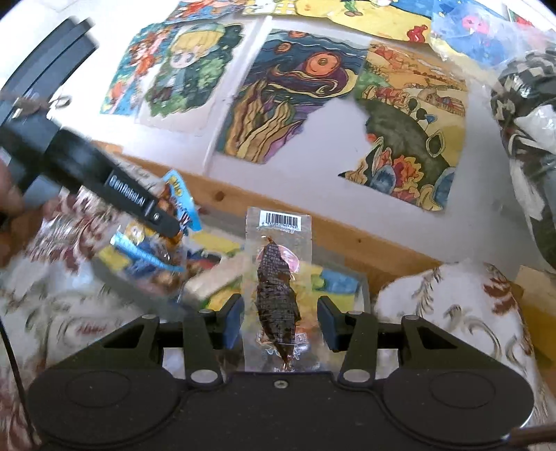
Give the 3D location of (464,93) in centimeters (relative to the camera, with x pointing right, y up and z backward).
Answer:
(42.7, 34.2, -42.3)

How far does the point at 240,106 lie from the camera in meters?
0.551

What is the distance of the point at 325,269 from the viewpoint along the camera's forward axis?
0.457 meters

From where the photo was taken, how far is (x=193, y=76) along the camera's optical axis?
0.574 metres

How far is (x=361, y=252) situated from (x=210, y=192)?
321 mm

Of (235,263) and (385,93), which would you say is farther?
(385,93)

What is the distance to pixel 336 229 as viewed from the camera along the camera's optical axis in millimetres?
463

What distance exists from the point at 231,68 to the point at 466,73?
0.592 meters

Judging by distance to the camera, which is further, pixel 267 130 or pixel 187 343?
pixel 267 130

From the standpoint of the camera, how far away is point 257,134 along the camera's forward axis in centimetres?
55.0

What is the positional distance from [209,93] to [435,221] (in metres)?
0.610

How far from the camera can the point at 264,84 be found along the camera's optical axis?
533 millimetres

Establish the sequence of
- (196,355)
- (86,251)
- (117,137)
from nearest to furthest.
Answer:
1. (196,355)
2. (86,251)
3. (117,137)

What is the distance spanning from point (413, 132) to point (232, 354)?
52.7cm

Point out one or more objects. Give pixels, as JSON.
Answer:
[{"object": "clear barcoded packet", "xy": [278, 295]}]

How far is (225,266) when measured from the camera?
357 millimetres

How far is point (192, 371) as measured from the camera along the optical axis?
57mm

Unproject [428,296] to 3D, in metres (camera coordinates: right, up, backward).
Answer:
(0.200, -0.078, -0.307)
